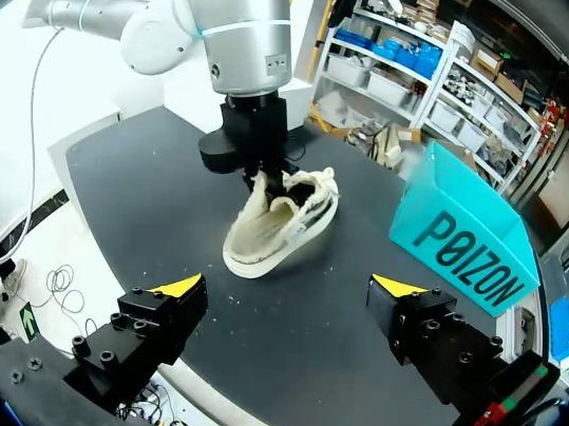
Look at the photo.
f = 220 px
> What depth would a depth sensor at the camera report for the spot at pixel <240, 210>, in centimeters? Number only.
39.5
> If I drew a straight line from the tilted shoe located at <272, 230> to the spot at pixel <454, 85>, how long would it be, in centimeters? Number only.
214.2
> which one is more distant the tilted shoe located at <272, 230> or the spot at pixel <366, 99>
spot at pixel <366, 99>
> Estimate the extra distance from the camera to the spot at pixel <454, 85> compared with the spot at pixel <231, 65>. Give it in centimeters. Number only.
112.2
